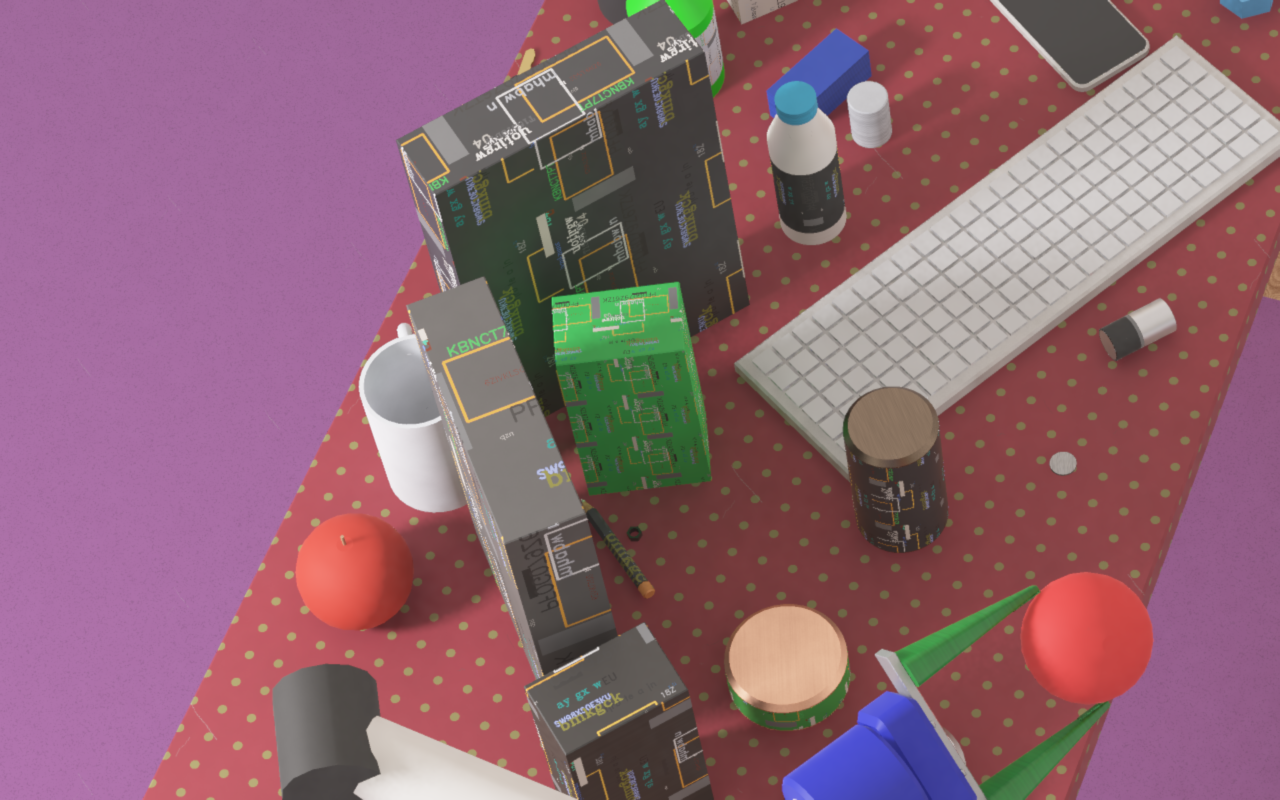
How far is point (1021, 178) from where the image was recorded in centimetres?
288.0

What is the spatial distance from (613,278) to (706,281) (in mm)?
92

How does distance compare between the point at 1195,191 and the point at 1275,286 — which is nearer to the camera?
the point at 1195,191

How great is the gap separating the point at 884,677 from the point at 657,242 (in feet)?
1.138

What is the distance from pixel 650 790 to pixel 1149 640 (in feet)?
1.515

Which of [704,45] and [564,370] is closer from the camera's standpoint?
[564,370]

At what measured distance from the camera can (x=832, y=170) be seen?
2831mm

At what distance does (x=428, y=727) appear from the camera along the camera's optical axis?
270.9cm

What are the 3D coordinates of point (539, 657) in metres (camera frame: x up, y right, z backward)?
(-0.170, -0.066, -2.560)

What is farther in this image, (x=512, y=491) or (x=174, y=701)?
(x=174, y=701)

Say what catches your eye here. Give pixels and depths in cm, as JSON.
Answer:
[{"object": "can", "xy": [896, 469], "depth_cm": 264.0}, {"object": "battery", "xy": [1137, 329], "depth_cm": 278.6}]

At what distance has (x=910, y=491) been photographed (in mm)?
2667

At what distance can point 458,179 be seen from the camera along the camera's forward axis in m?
2.582

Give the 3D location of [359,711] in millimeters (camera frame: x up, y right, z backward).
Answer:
(-177, -160, -2214)

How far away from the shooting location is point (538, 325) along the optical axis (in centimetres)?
274.8

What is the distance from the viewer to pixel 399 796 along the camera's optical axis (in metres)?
2.204

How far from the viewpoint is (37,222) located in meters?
4.121

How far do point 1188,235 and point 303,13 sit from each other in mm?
1606
